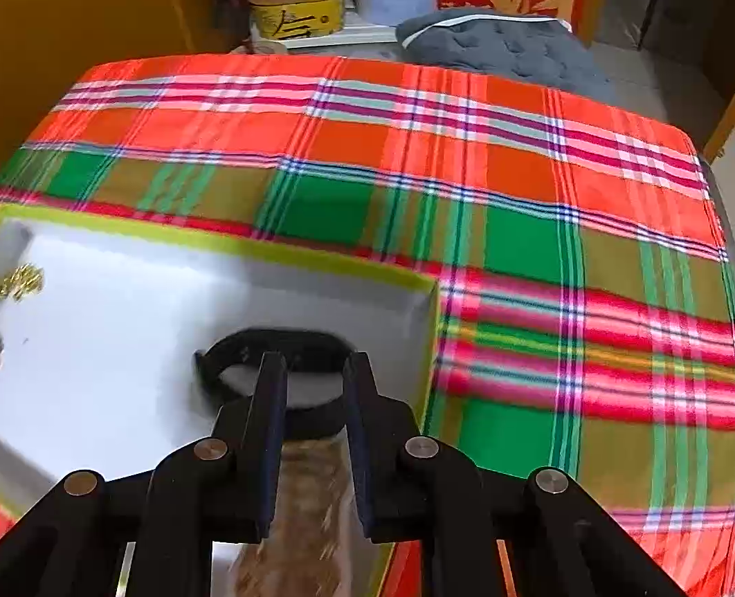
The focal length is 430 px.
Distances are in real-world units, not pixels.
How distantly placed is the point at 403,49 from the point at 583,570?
0.898 metres

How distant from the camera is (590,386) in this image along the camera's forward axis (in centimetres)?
18.1

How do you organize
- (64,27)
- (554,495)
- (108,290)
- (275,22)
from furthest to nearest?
(275,22)
(64,27)
(108,290)
(554,495)

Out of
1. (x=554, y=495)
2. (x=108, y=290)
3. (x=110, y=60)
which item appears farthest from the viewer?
(x=110, y=60)

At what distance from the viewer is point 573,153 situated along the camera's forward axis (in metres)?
0.249

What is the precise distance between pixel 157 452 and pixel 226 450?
117 mm

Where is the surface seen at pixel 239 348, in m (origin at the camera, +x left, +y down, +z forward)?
(0.054, 0.022, 0.176)

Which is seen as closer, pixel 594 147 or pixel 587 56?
pixel 594 147

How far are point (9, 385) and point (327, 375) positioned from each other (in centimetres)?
18.2

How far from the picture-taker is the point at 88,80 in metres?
0.310

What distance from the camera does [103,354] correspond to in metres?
0.185

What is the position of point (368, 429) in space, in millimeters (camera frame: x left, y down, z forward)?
(-1, 29, 90)

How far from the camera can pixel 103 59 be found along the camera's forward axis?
563mm

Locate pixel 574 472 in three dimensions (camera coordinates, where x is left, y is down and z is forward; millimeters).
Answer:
(-94, 78, 163)

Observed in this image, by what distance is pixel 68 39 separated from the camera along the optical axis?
0.506 m

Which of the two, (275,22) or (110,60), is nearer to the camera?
(110,60)

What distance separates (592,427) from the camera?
17.1 centimetres

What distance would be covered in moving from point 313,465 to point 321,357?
0.187 feet

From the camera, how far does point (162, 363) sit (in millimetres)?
185

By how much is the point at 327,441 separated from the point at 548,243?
0.155 metres

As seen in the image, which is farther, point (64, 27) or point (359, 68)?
point (64, 27)

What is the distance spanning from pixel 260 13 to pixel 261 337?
2.694 ft

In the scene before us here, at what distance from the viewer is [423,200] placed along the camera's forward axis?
9.08 inches
